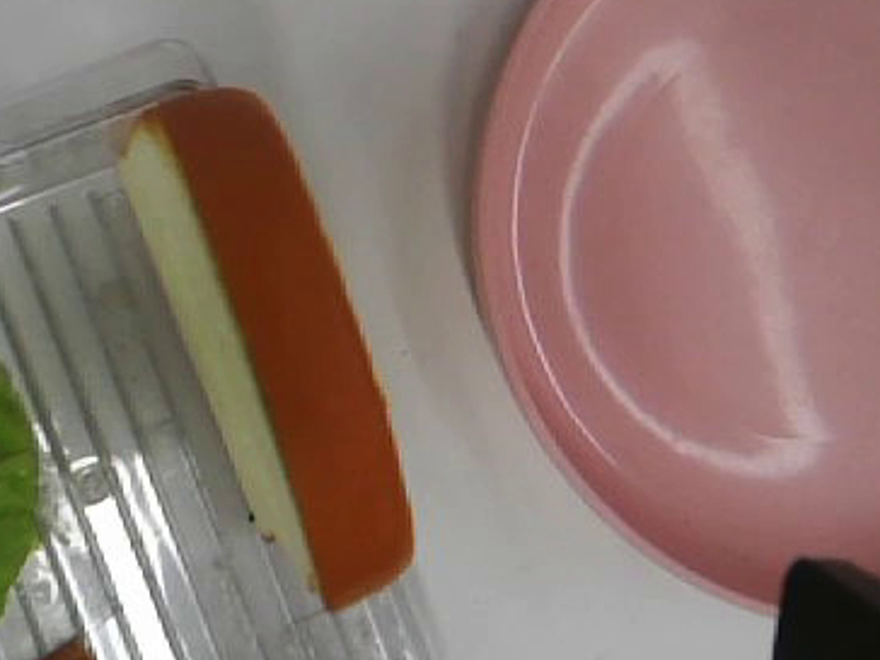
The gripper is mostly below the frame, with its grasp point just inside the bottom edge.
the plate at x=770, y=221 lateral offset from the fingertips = right: 5.4 inches
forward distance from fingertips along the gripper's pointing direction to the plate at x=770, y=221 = 8.7 inches
